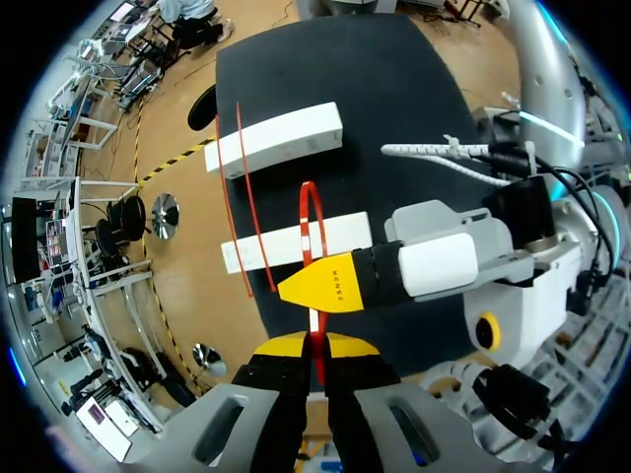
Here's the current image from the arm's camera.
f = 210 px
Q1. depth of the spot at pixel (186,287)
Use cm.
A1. ~140.4 cm

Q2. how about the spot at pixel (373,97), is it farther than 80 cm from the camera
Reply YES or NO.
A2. NO

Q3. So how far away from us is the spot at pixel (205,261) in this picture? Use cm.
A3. ~135.2 cm

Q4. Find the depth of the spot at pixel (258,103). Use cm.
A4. ~44.0 cm

